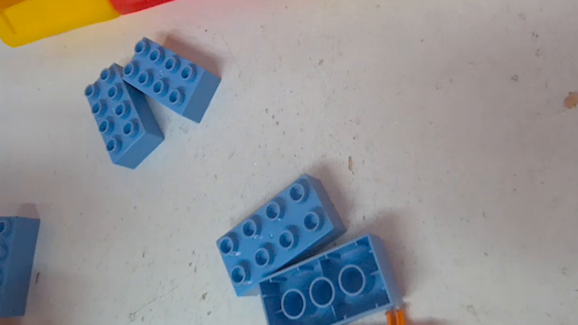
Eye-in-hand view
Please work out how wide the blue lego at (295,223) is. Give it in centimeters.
Approximately 3.2 centimeters.
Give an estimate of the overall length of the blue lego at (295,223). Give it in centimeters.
Approximately 6.6 centimeters.
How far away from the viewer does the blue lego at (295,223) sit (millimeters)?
Approximately 248 millimeters.
